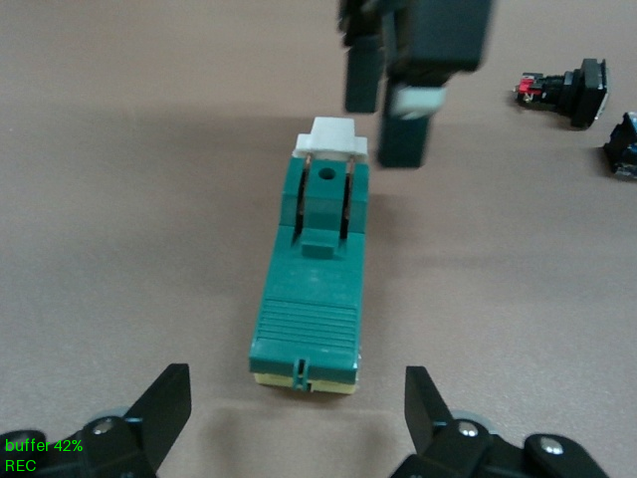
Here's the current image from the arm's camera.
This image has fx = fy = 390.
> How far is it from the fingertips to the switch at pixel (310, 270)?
My estimate: 0.05 m.
